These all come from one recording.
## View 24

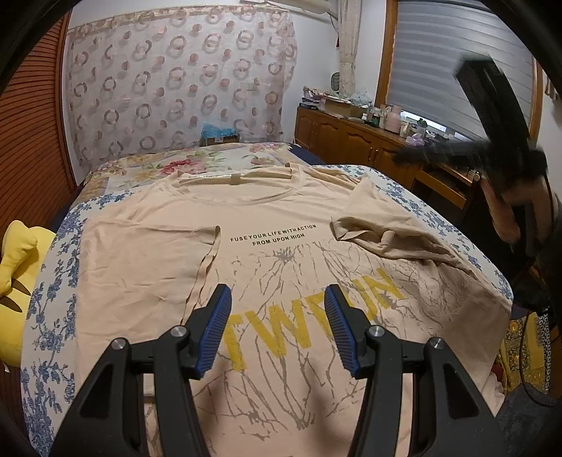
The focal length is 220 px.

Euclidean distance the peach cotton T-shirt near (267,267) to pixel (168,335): 14 centimetres
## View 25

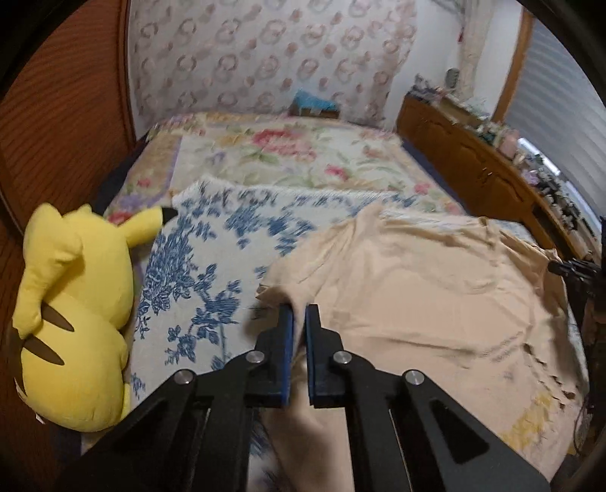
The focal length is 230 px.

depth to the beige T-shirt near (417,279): 20 centimetres
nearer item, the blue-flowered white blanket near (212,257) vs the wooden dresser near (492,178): the blue-flowered white blanket
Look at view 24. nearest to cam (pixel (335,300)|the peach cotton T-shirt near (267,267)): pixel (335,300)
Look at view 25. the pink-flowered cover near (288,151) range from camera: 88 centimetres
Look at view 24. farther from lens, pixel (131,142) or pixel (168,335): pixel (131,142)
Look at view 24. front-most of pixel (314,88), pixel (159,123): pixel (159,123)
